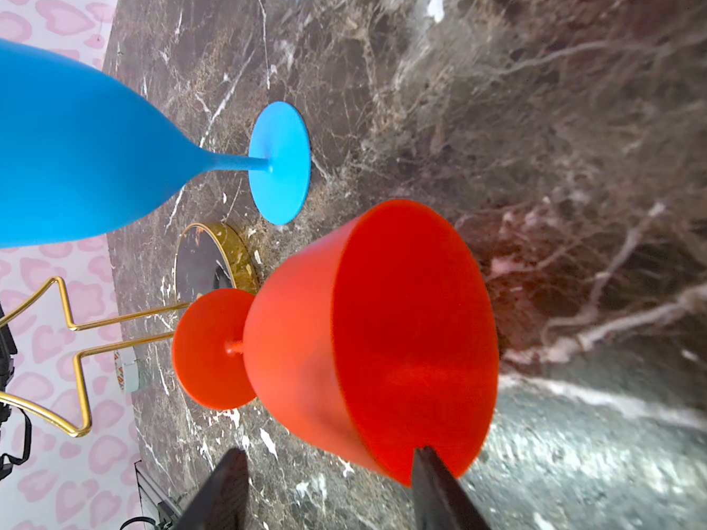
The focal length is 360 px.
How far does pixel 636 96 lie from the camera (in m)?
0.11

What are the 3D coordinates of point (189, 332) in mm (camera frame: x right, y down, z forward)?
(-88, 34, 183)

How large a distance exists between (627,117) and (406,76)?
85 mm

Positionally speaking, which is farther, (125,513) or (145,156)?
(125,513)

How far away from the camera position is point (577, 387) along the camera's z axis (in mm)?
127

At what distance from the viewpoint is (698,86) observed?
9.9 cm

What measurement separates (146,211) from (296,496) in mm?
223

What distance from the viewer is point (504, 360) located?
0.469ft

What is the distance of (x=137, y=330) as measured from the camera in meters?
0.61

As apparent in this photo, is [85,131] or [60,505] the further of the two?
[60,505]

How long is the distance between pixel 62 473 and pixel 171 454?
359mm

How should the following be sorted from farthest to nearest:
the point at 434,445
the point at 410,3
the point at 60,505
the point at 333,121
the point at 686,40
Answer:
the point at 60,505 → the point at 333,121 → the point at 410,3 → the point at 434,445 → the point at 686,40

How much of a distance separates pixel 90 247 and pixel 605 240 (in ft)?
3.08

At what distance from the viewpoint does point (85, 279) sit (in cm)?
74.9

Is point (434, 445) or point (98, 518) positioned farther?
point (98, 518)

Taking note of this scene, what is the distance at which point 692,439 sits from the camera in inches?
4.23

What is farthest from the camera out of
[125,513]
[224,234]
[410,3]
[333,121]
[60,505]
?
[125,513]

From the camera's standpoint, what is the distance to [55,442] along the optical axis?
2.206ft

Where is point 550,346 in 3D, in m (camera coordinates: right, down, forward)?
(0.069, 0.027, 0.131)

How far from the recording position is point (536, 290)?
132 mm

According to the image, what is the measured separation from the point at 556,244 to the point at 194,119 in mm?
326

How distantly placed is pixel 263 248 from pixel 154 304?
33.4 cm

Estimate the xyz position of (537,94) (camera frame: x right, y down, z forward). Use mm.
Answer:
(62, -54, 125)
